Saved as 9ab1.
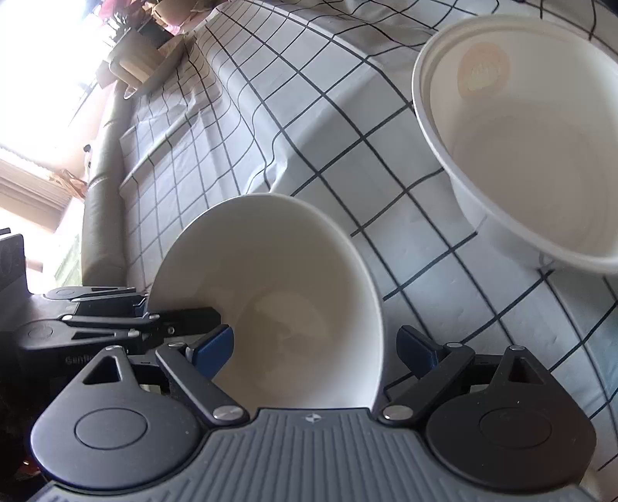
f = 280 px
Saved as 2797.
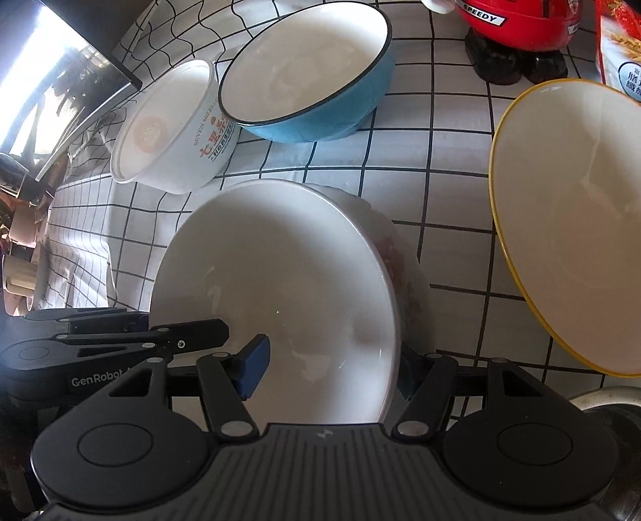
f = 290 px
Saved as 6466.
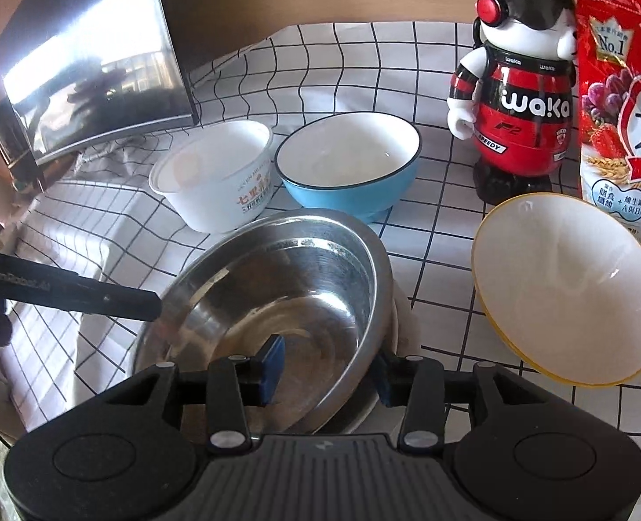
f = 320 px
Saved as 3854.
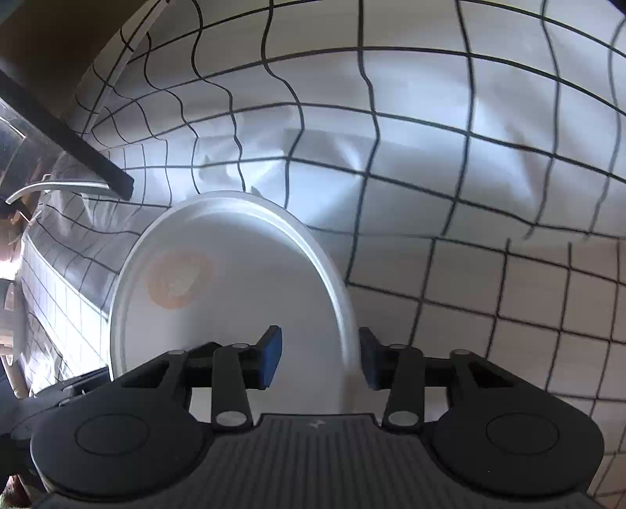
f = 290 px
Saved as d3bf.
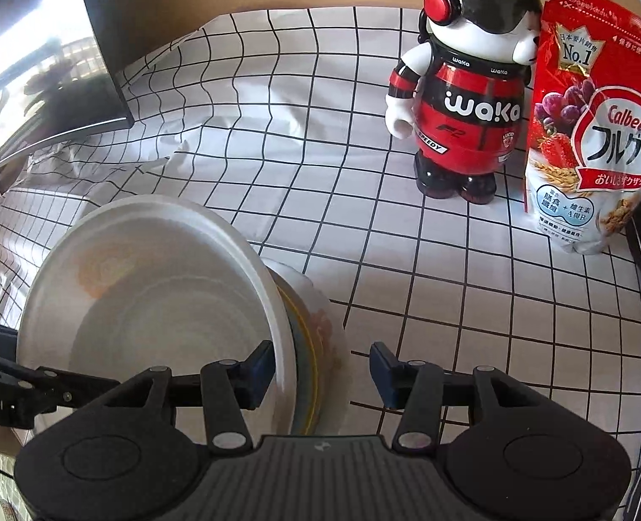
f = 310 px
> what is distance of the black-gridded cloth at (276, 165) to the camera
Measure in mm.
about 365 mm
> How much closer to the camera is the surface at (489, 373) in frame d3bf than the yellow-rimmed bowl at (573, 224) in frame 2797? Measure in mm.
58 mm
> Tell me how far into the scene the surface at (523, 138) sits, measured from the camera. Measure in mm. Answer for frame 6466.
about 227 mm
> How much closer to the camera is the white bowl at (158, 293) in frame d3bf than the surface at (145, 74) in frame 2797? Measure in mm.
161 mm
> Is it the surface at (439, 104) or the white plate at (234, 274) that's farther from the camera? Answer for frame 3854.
the white plate at (234, 274)
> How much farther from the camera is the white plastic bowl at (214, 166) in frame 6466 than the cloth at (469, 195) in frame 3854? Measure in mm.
271 mm
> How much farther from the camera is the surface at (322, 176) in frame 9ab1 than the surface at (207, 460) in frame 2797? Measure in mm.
156 mm
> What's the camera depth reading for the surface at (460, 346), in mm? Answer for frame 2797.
about 169 mm
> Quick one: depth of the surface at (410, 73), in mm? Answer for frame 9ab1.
about 167 mm
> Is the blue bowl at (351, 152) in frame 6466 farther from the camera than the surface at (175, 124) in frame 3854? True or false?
true
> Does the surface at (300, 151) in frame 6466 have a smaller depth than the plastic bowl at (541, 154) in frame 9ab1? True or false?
false
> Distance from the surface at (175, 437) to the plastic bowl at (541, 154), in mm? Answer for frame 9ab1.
about 242 mm
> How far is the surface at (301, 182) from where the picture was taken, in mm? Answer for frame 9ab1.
about 206 mm
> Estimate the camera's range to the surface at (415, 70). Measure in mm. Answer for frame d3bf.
about 208 mm
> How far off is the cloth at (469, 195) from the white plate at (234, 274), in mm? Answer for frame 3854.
about 129 mm
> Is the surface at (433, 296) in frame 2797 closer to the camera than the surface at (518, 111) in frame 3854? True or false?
false
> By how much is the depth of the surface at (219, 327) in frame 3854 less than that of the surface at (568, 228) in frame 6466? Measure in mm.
51 mm
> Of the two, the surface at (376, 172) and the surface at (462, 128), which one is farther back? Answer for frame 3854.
the surface at (376, 172)
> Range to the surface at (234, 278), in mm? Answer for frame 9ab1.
about 182 mm
